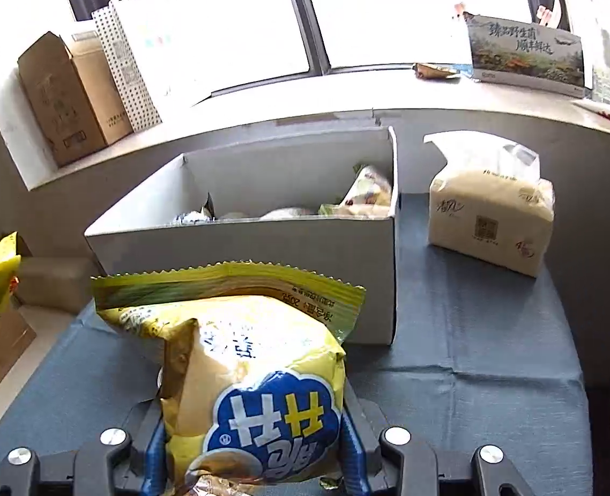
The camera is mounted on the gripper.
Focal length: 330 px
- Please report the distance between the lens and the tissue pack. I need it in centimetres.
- 29.2 centimetres
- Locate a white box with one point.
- x=285, y=245
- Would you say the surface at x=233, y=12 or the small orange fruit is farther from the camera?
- not visible
